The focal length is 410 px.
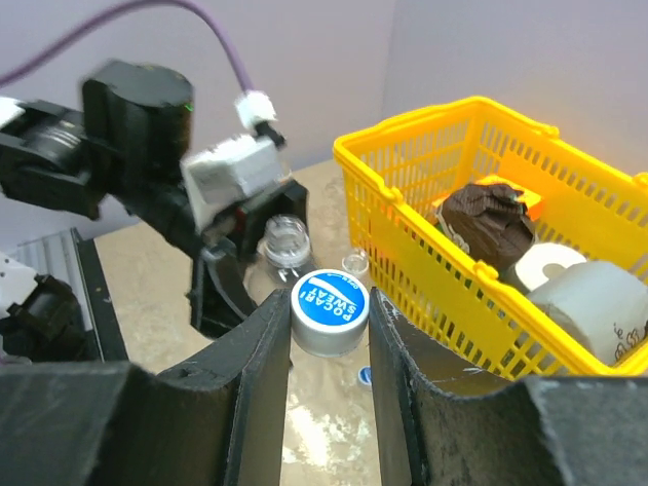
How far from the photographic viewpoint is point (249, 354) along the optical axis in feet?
0.279

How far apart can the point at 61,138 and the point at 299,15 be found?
597 mm

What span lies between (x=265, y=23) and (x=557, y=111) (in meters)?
0.525

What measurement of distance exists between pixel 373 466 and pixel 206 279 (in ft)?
1.193

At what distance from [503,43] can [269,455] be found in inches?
30.08

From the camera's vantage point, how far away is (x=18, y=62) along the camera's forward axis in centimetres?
59.3

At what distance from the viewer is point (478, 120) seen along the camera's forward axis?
0.695 meters

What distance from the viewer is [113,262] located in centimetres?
74.0

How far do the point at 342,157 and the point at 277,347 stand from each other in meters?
0.492

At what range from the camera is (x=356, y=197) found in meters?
0.601

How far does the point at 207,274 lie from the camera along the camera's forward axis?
272mm

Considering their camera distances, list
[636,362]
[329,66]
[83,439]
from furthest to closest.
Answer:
[329,66] > [636,362] > [83,439]

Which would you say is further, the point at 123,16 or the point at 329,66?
the point at 329,66

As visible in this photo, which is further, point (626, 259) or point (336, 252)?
point (336, 252)

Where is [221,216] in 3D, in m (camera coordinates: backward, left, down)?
(-0.280, 0.071, -0.018)

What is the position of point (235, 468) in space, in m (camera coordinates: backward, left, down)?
(-0.064, 0.014, 0.036)

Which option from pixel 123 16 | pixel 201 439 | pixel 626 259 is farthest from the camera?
pixel 123 16

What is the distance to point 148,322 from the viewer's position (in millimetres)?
647

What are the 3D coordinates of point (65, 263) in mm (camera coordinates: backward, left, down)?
(-731, 466, 37)

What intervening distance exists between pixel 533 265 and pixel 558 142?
19.2 cm

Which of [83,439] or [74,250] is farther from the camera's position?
[74,250]

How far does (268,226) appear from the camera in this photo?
0.311 m

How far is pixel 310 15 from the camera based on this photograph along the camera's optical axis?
0.774 meters
